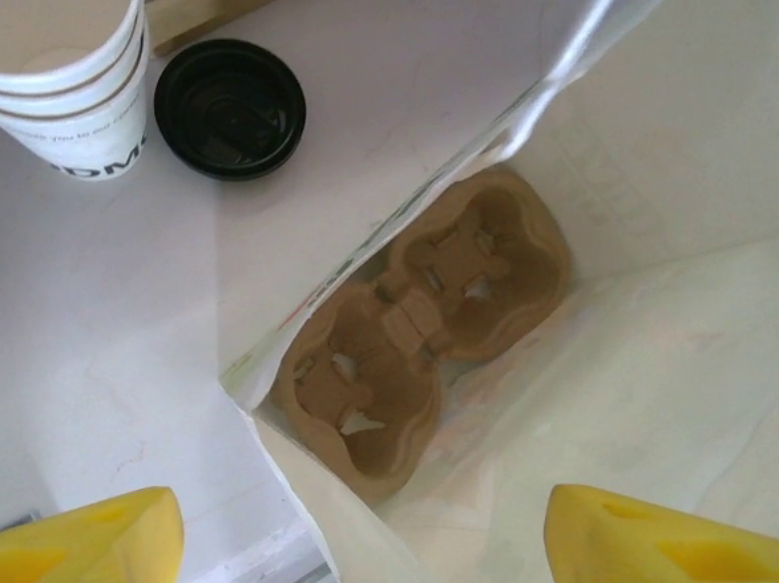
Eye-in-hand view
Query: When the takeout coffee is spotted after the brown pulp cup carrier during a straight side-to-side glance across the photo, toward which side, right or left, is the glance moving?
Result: left
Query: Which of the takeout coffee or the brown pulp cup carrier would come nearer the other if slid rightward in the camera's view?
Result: the takeout coffee
